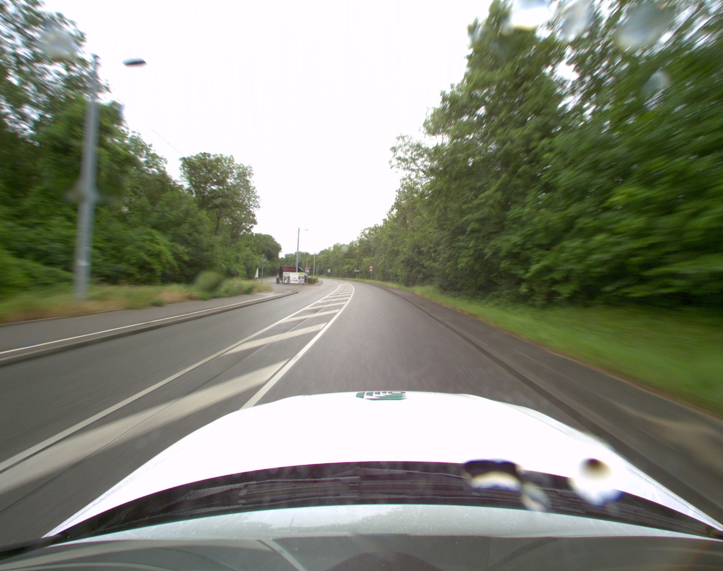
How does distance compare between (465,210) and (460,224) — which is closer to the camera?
(460,224)

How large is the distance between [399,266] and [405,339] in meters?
33.5

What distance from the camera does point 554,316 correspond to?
389 inches

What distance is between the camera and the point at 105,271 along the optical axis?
17.3 metres

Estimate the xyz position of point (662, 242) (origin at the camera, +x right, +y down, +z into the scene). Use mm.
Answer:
(7210, -1007, 6910)

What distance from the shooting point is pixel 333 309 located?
1450 cm

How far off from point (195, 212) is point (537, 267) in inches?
950

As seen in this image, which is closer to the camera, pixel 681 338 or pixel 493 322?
pixel 681 338

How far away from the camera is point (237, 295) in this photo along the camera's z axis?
2132cm

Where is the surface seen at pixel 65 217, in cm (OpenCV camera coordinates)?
(-1594, -366, 1731)

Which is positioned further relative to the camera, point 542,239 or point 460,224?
point 460,224

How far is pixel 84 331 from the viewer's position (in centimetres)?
827

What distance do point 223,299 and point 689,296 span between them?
19.8m

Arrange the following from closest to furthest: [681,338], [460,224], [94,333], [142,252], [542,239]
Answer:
[681,338] < [94,333] < [542,239] < [460,224] < [142,252]

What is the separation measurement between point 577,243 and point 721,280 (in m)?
3.81

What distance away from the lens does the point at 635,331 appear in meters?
6.95

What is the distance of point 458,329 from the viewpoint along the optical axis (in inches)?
315

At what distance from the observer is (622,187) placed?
7.71 meters

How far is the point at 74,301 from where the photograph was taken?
10631 mm

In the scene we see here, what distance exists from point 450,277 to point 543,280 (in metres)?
8.24

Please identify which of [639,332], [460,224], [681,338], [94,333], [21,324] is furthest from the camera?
[460,224]

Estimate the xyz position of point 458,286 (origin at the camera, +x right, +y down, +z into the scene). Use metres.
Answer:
(6.61, 0.08, 20.33)

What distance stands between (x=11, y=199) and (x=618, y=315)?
96.5 ft
